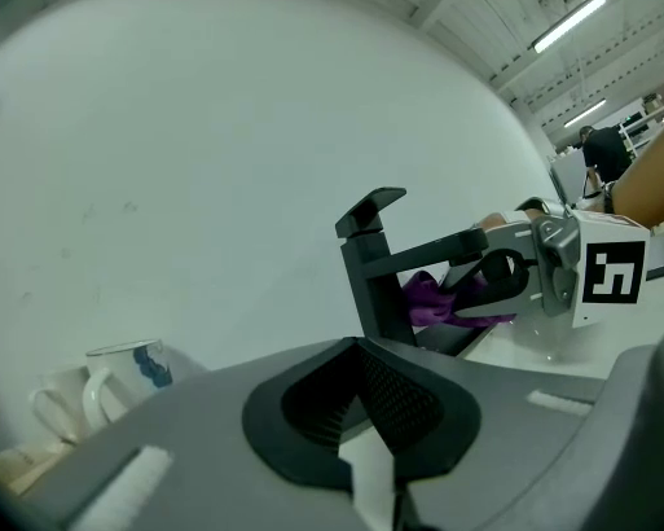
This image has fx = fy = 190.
<question>Looking at this photo, is the spot at pixel <297, 135> or the spot at pixel <221, 203> farther from where the picture was taken?</question>
<answer>spot at pixel <297, 135></answer>
<question>Along the viewing direction, how far away is the spot at pixel <263, 250> in cm? Digits only.</question>
<answer>23.5</answer>
<question>What's the camera's distance to the spot at pixel <487, 174> in cm? Digits only.</question>
<answer>49.3</answer>
<question>At what distance from the camera does the spot at pixel <394, 198> appear in cm? Digits only.</question>
<answer>18.0</answer>
<question>Using depth, how far is the spot at pixel <420, 101> from the spot at pixel <224, 307> in cm? Digits only.</question>
<answer>70.6</answer>
<question>So how far away from us is the spot at pixel <224, 307> in this picture in cm? Digits only.</question>
<answer>21.0</answer>
<question>Tell me the distance from the camera to the spot at pixel <420, 101>. I need it in cm. Digits only.</question>
<answer>43.8</answer>
